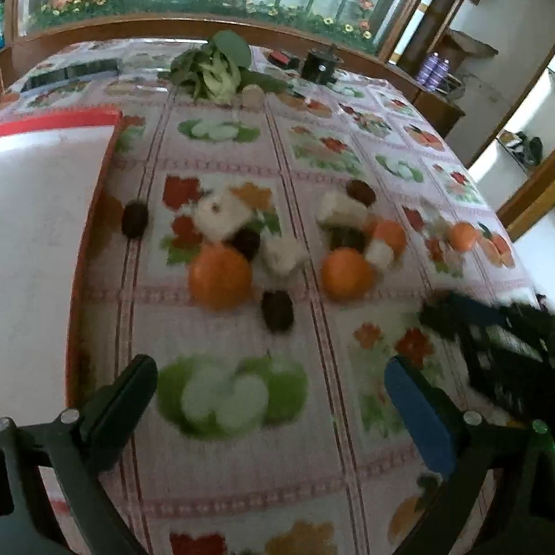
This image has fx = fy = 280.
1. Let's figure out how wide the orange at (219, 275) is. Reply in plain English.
Approximately 3.4 centimeters.
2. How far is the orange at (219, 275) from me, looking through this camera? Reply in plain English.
14.5 centimeters.
